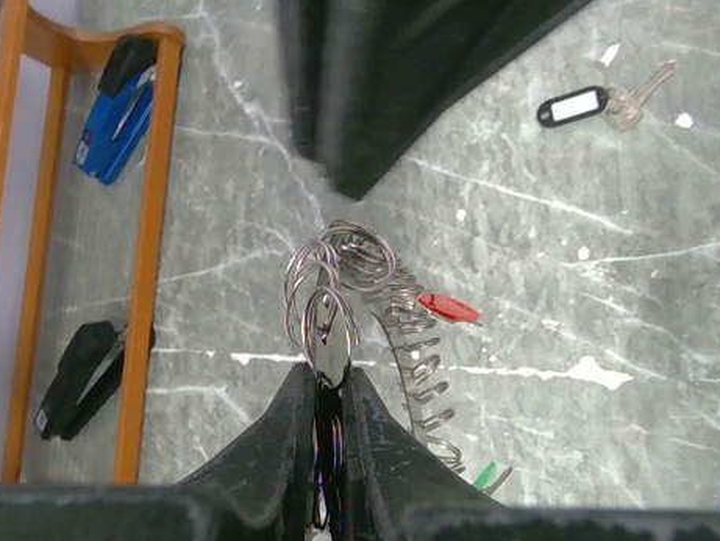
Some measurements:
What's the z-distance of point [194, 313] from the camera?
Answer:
~0.575 m
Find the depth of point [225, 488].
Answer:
~0.075 m
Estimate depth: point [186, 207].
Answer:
~0.600 m
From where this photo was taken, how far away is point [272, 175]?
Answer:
~0.560 m
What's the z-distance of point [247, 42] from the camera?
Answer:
~0.598 m
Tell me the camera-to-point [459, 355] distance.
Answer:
~0.457 m
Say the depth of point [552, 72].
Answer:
~0.461 m
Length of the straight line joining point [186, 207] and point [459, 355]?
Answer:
~0.311 m
